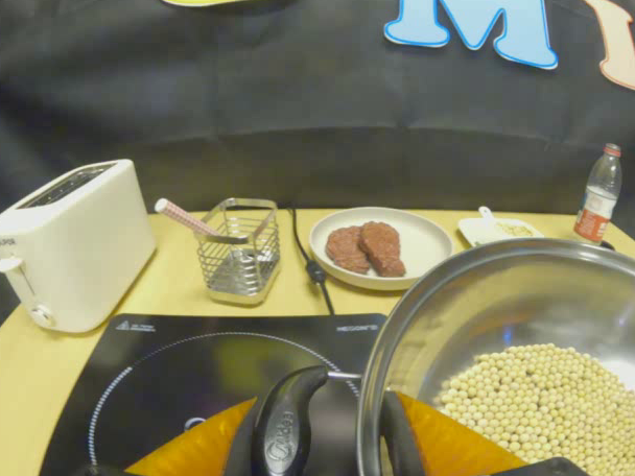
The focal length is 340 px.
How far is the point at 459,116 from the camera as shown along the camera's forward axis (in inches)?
21.07

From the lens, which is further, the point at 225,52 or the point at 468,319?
the point at 225,52

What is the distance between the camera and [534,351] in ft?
0.641

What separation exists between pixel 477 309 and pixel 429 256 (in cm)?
29.2

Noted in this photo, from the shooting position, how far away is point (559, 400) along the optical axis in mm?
153

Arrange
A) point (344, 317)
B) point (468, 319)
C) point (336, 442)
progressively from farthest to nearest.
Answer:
point (344, 317) > point (468, 319) > point (336, 442)

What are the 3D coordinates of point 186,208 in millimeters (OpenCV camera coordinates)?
(-261, -70, 629)

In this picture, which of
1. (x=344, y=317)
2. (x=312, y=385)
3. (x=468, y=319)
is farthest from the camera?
(x=344, y=317)

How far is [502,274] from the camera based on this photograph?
0.204 m

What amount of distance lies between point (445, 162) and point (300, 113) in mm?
282

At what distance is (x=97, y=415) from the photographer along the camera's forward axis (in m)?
0.182

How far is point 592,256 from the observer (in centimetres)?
19.4

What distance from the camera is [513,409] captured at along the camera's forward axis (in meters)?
0.155

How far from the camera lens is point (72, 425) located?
0.551ft

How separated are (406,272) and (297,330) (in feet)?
0.710

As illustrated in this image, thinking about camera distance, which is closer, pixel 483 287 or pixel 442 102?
pixel 483 287

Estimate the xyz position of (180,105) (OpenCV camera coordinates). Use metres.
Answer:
(-0.242, -0.269, 0.515)

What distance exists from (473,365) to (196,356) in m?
0.218

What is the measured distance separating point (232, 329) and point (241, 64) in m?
0.478

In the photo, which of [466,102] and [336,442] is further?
[466,102]

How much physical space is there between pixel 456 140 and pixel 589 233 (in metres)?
0.320

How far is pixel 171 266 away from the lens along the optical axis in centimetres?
46.9

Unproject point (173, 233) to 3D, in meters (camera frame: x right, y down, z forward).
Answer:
(-0.257, -0.012, 0.560)
